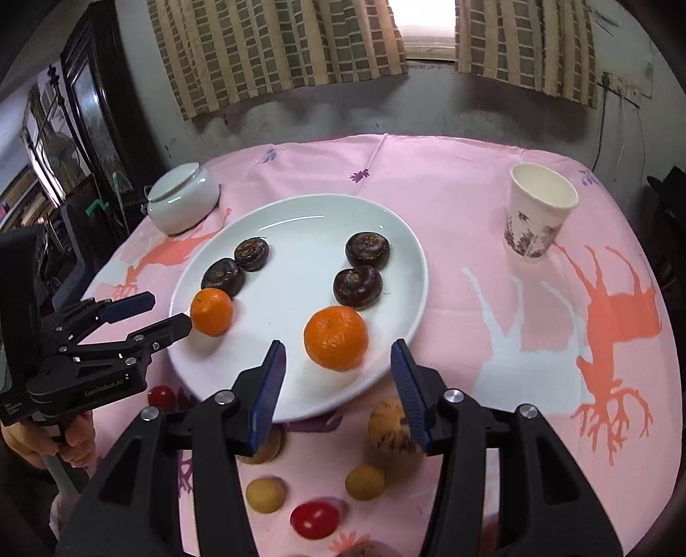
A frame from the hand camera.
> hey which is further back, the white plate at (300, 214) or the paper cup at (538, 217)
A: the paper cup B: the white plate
B
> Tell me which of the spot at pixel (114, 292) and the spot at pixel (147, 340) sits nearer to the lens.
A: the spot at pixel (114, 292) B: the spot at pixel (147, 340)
B
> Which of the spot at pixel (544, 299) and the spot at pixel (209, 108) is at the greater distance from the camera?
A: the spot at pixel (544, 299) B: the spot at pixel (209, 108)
B
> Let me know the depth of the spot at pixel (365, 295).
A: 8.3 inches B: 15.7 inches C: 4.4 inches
A
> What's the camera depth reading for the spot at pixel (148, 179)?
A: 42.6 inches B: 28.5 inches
A
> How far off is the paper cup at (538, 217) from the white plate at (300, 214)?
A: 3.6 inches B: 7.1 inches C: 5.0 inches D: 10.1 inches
D
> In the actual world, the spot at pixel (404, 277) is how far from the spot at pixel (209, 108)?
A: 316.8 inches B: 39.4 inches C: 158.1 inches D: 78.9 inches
B
